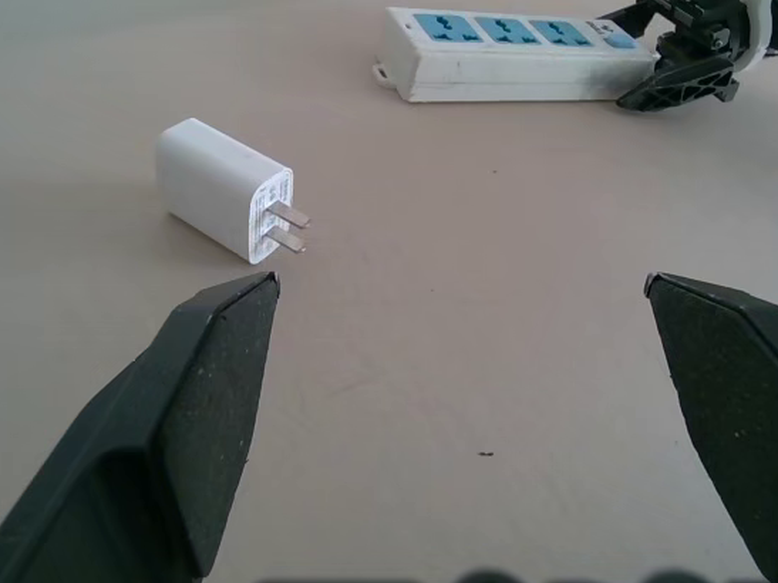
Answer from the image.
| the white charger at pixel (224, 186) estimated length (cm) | 5.7 |
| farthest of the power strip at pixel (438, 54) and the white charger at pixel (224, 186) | power strip |
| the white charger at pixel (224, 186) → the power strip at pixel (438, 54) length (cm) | 15.9 |
